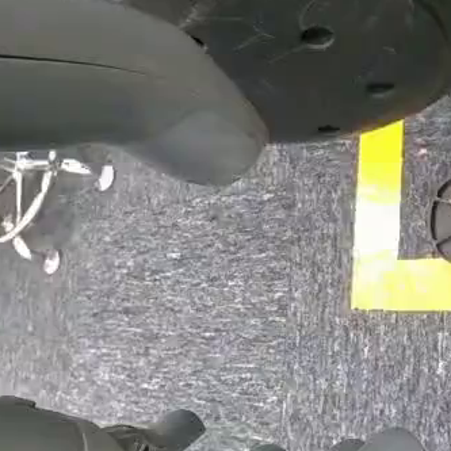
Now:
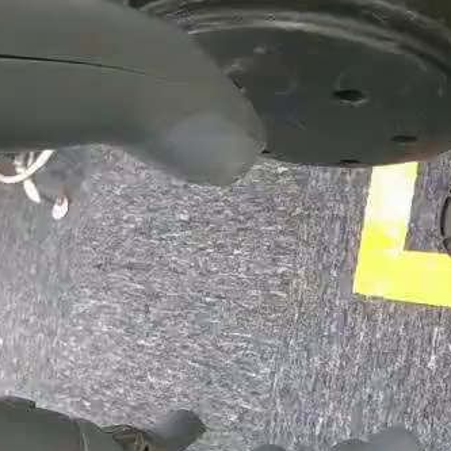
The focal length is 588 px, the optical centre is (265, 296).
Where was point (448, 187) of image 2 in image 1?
[434, 192]
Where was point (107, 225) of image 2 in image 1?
[100, 273]
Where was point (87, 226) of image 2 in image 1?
[80, 277]
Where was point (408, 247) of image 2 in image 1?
[401, 256]
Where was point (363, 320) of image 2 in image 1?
[366, 335]
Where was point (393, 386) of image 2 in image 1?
[404, 398]
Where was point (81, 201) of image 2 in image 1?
[72, 252]
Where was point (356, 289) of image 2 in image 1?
[355, 304]
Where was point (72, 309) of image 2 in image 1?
[72, 361]
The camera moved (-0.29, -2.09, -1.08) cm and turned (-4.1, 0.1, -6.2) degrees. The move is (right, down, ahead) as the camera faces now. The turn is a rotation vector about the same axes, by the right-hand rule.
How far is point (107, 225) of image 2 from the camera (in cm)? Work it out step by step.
In image 1: (100, 273)
Lens distortion: small
With the camera's turn undone = (100, 273) rotated by (4.1, -0.1, 6.2) degrees = (104, 213)
Disparity in y = 213 − 225 = -12 px
Pixels from centre = 213 − 296 = -83 px
Depth = (focal length × move down − pixels from centre × move ahead) ÷ disparity = (588 × (-2.09) − (-83) × (-1.08)) ÷ (-12) = (-1228.92 − 89.64) ÷ (-12) = -1318.56 ÷ (-12) = 109.9 cm
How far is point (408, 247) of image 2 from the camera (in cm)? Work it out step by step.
In image 1: (401, 256)
Lens distortion: small
With the camera's turn undone = (401, 256) rotated by (4.1, -0.1, 6.2) degrees = (407, 229)
Disparity in y = 229 − 247 = -18 px
Pixels from centre = 229 − 296 = -67 px
Depth = (focal length × move down − pixels from centre × move ahead) ÷ disparity = (588 × (-2.09) − (-67) × (-1.08)) ÷ (-18) = (-1228.92 − 72.36) ÷ (-18) = -1301.28 ÷ (-18) = 72.3 cm
